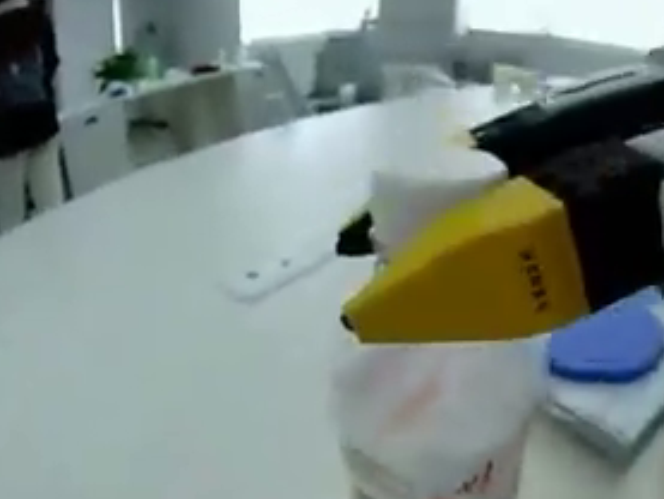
Ranking the spot at pixel <365, 433> and the spot at pixel <274, 353> by distance from the camera, which comes out farther?
The spot at pixel <274, 353>, I'd say.
Who's farther from the camera here, the spot at pixel <449, 267> or the spot at pixel <202, 329>?
The spot at pixel <202, 329> is further away.
Which one's nearer, the spot at pixel <427, 272> or the spot at pixel <399, 68>?
The spot at pixel <427, 272> is closest.
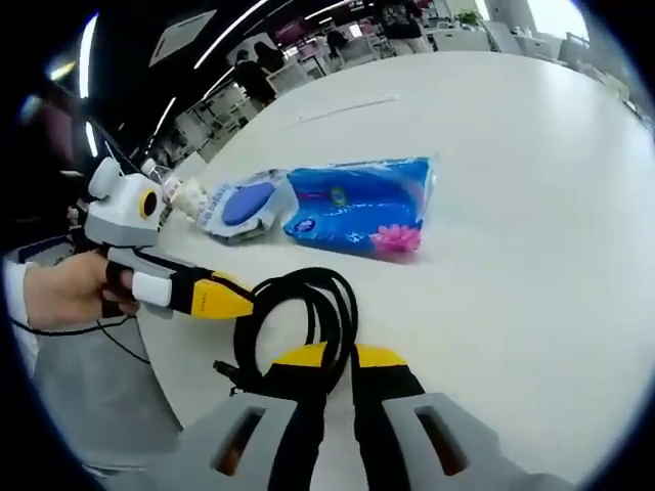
Ranking the spot at pixel <456, 363> and the spot at pixel <501, 160> by distance from the camera, which comes out farther?
The spot at pixel <501, 160>, I'd say.
Who's farther from the camera here, the spot at pixel <463, 113> or the spot at pixel <353, 205>?
The spot at pixel <463, 113> is further away.
Which one's nearer, the spot at pixel <376, 174> or the spot at pixel <431, 348>?
The spot at pixel <431, 348> is closest.
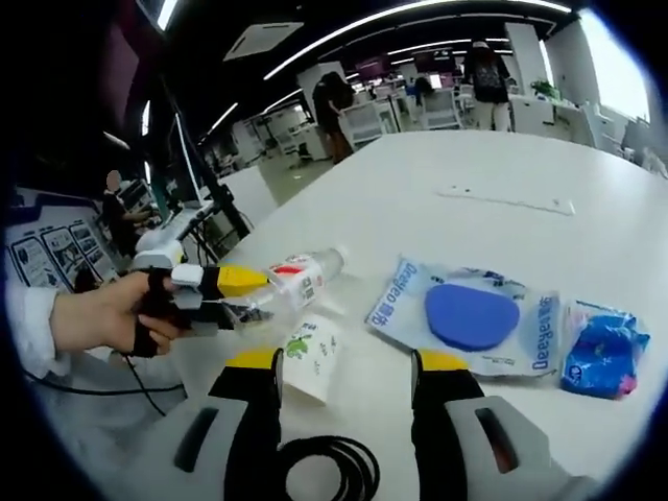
Ranking the spot at pixel <389, 203> and the spot at pixel <360, 438> by distance from the camera, which comes out farther?
The spot at pixel <389, 203>, I'd say.
Who's farther from the camera here, the spot at pixel <485, 99> or the spot at pixel <229, 111>?
The spot at pixel <229, 111> is further away.
Which one's nearer, the spot at pixel <225, 116> or the spot at pixel <484, 335>?
The spot at pixel <484, 335> is closest.
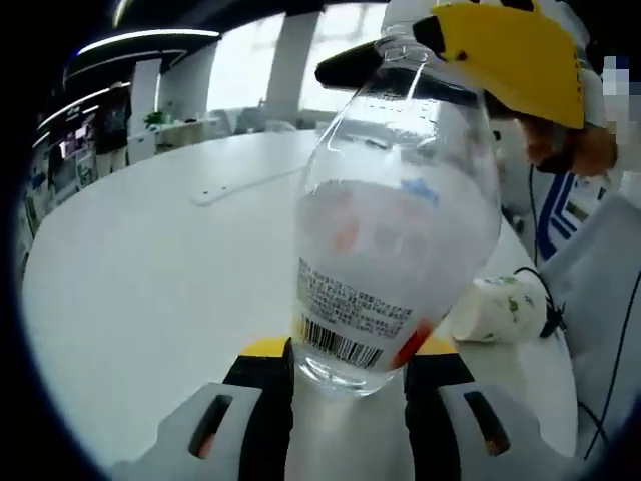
Ranking the spot at pixel <303, 82> and the spot at pixel <214, 91> by distance from the camera, which comes out farther?
The spot at pixel <214, 91>, I'd say.
Who's farther from the camera here, the spot at pixel <209, 341> or the spot at pixel <266, 91>?
The spot at pixel <266, 91> is further away.
Which one's nearer, the spot at pixel <278, 277> or the spot at pixel <287, 251>?
The spot at pixel <278, 277> is closest.
